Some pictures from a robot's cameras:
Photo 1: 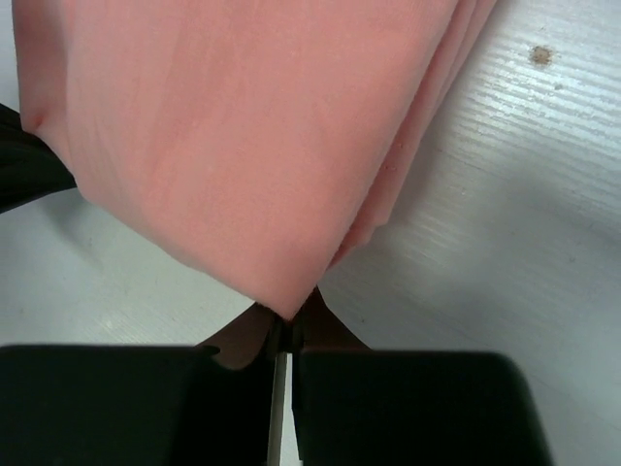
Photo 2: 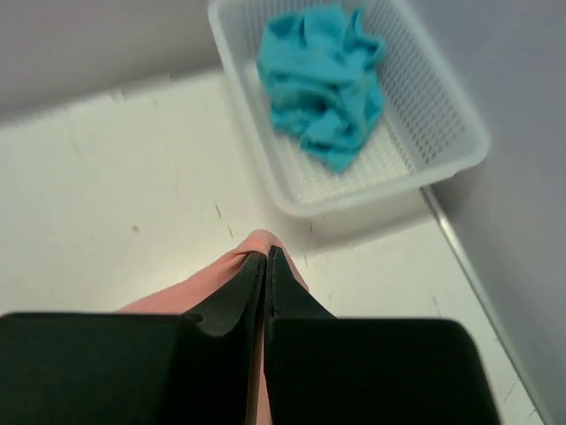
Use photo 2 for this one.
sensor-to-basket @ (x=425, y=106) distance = 18.2 inches
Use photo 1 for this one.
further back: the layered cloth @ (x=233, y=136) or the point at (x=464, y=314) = The point at (x=464, y=314)
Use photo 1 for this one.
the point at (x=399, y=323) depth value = 6.0 inches
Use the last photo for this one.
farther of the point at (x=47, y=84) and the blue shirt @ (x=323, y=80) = The point at (x=47, y=84)
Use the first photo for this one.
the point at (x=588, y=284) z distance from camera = 4.8 inches
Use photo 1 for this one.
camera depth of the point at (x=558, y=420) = 5.2 inches
